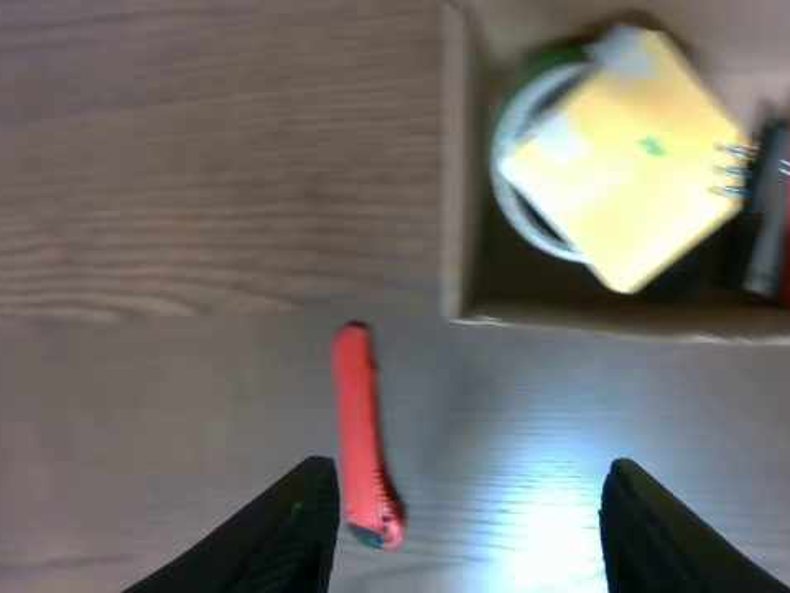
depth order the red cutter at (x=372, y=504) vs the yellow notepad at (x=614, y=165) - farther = the red cutter
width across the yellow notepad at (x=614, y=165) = 77 millimeters
